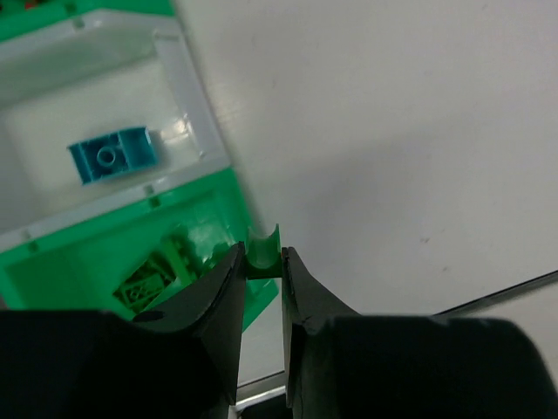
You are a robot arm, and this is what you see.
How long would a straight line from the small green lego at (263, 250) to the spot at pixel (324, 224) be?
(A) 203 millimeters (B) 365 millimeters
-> (A) 203 millimeters
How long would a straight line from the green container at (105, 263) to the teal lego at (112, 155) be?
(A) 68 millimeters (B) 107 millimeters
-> (B) 107 millimeters
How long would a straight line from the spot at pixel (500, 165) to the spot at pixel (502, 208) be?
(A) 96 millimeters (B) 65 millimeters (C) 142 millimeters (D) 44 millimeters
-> (D) 44 millimeters
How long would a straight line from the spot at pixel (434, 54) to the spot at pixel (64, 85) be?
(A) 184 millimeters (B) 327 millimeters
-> (B) 327 millimeters
